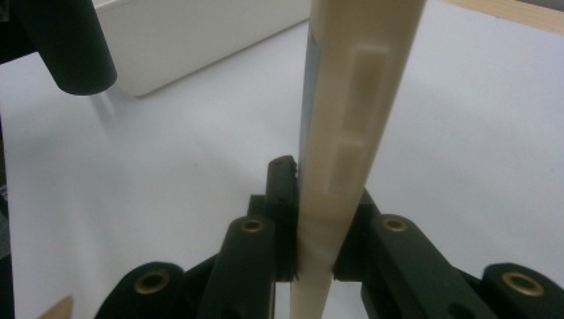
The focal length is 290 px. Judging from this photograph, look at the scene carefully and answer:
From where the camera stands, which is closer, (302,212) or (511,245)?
(302,212)

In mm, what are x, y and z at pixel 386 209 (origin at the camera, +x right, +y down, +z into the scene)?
(71, 34, 195)

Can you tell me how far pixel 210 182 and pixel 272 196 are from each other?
0.495 ft

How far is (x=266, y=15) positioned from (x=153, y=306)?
1.086ft

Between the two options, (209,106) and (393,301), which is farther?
(209,106)

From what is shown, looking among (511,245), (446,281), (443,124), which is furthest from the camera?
(443,124)

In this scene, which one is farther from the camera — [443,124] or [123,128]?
[123,128]

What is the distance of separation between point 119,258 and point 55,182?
0.359ft

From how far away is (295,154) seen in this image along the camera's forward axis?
0.767 ft

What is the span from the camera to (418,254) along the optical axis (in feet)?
0.204

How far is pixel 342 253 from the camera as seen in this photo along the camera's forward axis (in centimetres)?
7.9

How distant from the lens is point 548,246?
0.548 feet

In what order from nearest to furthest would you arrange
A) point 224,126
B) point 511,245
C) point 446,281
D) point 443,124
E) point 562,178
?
point 446,281, point 511,245, point 562,178, point 443,124, point 224,126

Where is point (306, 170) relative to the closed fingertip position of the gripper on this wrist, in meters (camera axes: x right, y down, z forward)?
(-0.003, -0.004, -0.048)

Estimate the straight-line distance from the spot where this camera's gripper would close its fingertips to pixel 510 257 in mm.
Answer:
144

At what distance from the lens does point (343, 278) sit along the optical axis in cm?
8.3

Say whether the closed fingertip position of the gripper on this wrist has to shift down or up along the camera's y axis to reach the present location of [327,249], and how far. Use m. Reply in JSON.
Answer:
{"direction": "down", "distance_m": 0.017}

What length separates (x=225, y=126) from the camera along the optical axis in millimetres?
265

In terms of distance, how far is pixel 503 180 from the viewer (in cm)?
19.7

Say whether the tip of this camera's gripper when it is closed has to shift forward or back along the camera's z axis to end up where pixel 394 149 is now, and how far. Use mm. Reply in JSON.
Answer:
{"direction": "forward", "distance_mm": 113}

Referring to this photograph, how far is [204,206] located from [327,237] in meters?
0.158

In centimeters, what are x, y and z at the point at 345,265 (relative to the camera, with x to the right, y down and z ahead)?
(1.8, 2.9, 8.0)

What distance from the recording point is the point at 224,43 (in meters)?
0.317

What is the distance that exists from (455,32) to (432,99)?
4.65 inches

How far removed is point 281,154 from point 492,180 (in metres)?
0.152

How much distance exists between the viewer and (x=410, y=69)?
0.283 meters

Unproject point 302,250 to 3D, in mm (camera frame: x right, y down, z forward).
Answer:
(6, 25, 78)
